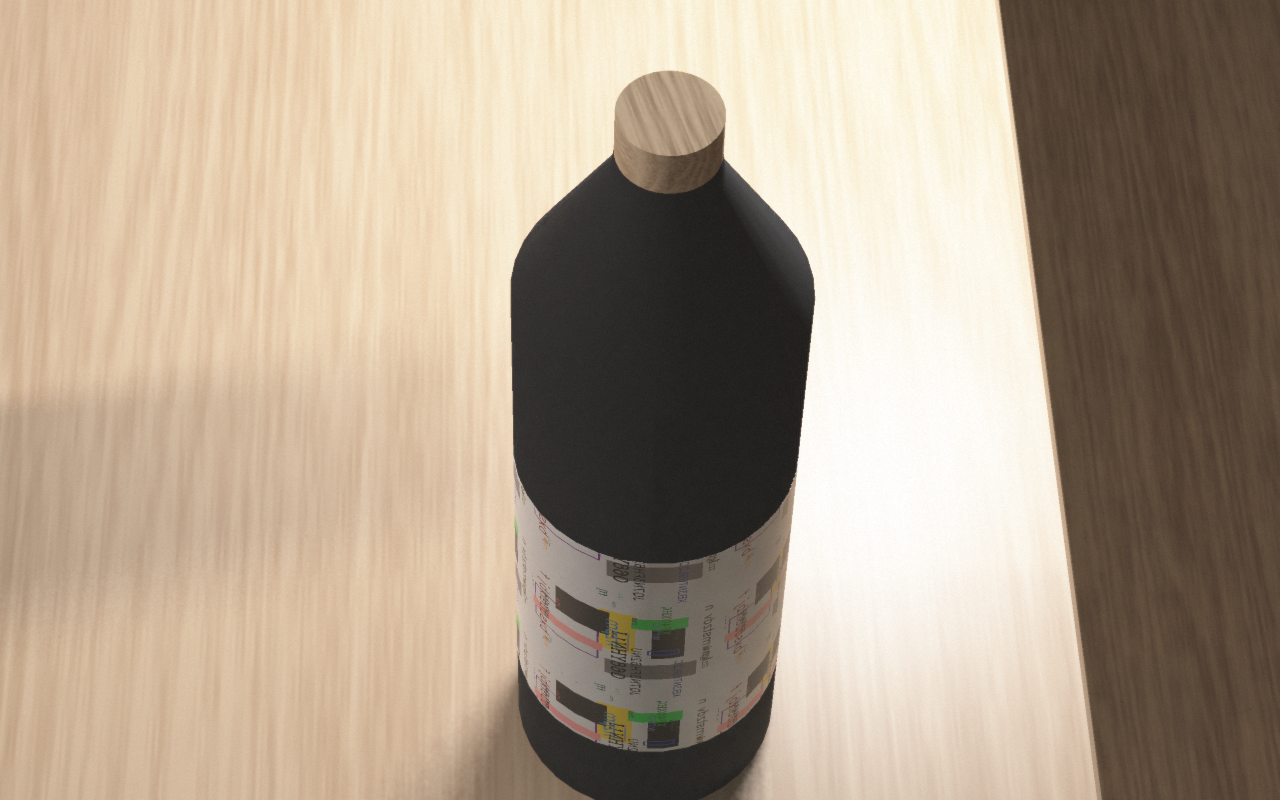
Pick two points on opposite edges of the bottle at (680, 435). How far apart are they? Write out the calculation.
Real size ≈ 8.5 cm
Edge pixels: (513, 435), (800, 435)
Size in the image = 800 − 513 = 287 px
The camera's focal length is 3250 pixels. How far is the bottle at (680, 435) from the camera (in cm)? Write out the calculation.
Depth = focal length × real size ÷ size in the image = 3250 × 8.5 ÷ 287 = 96.3 cm
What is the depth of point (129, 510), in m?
1.164
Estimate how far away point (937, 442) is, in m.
1.189
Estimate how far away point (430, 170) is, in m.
1.258
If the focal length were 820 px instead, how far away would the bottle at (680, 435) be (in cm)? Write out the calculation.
Depth = focal length × real size ÷ size in the image = 820 × 8.5 ÷ 287 = 24.3 cm
